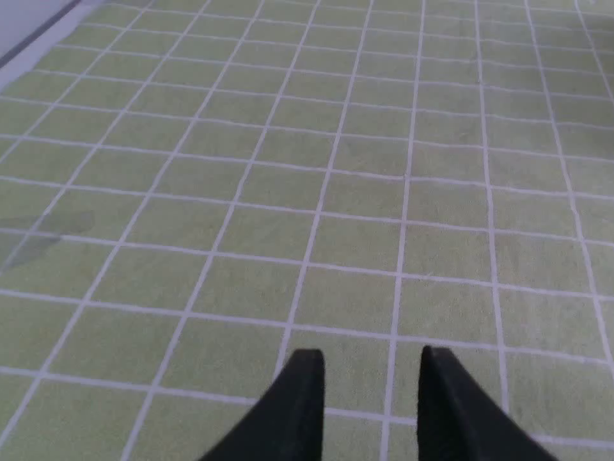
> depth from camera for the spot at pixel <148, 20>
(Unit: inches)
Approximately 20.8 inches.
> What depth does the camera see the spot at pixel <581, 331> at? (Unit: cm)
Approximately 26.3 centimetres.
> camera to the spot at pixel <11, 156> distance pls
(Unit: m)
Approximately 0.373 metres.
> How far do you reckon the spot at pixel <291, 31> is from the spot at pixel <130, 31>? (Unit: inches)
Approximately 5.4 inches.
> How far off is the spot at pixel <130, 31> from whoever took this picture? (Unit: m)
Approximately 0.511 metres.
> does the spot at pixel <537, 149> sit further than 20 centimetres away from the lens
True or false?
True.
